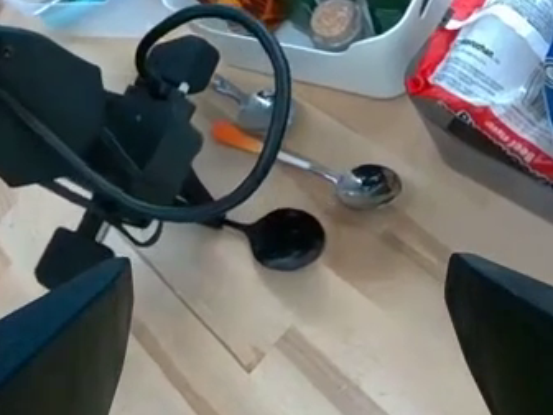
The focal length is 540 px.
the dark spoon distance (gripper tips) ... 10in
